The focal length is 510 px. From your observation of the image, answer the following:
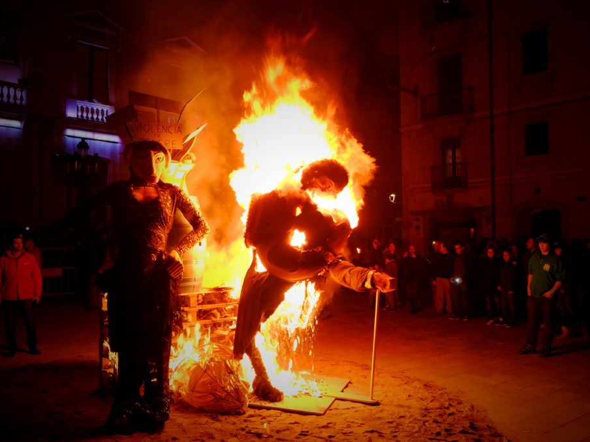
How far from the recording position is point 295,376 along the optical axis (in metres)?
6.21

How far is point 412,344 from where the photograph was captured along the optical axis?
901 cm

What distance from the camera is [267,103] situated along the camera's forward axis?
21.3ft

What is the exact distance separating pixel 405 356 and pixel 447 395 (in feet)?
7.39

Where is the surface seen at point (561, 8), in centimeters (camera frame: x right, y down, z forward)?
(1076, -861, 2044)

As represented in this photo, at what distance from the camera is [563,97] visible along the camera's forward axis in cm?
2050

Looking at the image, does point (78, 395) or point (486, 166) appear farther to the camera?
point (486, 166)

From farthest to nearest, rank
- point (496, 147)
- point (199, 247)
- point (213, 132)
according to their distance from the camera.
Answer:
1. point (496, 147)
2. point (213, 132)
3. point (199, 247)

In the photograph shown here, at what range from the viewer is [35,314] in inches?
493

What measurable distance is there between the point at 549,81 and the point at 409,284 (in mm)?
13310

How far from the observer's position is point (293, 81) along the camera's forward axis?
6.52 m

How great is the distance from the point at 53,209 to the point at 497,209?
18352mm

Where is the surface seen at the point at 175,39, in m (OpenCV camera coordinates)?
(-4.71, -7.16, 20.10)

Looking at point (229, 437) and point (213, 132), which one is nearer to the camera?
point (229, 437)

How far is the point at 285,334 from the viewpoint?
21.9 ft

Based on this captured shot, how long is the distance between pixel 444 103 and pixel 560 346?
1782 cm

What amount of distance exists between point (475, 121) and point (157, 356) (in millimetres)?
21628

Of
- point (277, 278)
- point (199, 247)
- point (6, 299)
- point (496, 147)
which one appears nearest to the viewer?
point (277, 278)

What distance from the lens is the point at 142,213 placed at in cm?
474

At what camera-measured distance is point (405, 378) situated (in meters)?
6.51

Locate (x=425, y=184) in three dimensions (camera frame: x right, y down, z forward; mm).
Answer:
(6436, -1792, 25080)

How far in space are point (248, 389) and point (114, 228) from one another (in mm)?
2324
